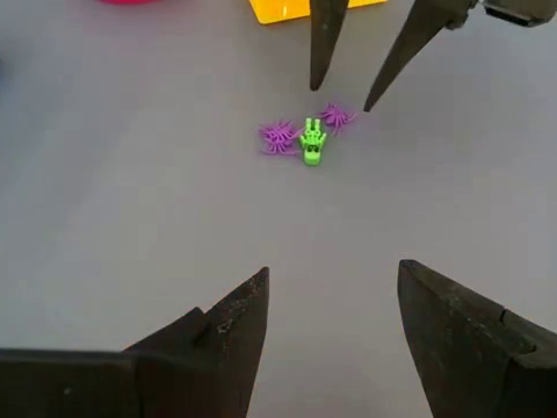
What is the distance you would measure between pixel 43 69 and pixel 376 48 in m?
0.263

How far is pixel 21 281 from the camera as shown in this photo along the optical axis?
0.224 meters

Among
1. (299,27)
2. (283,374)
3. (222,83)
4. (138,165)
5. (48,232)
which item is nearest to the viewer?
(283,374)

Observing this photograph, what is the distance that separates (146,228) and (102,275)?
38mm

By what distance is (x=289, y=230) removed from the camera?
24.7 cm

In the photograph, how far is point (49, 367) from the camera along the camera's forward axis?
0.116ft

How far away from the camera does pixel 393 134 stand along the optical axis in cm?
28.3

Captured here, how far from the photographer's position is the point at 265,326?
0.095 meters

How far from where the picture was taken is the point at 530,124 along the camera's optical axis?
0.296 meters

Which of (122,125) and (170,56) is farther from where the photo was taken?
(170,56)

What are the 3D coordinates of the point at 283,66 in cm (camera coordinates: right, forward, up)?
(0.4, 30.2, 11.4)

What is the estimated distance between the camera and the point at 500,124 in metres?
0.293

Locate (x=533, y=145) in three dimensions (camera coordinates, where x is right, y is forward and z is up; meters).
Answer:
(0.200, 0.287, 0.050)

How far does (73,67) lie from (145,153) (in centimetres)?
9.7

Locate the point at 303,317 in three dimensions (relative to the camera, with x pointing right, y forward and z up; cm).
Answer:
(1.5, 22.6, -6.5)

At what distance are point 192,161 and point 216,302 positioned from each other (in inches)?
3.92

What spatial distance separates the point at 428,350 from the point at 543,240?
229mm

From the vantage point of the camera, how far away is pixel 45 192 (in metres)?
0.247

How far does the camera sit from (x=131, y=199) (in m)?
0.249

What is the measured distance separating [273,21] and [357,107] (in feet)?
0.344

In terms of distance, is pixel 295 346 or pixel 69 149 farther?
pixel 69 149

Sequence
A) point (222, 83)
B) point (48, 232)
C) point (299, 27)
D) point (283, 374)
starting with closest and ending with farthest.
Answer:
1. point (283, 374)
2. point (48, 232)
3. point (222, 83)
4. point (299, 27)

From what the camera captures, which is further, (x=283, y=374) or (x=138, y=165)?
(x=138, y=165)
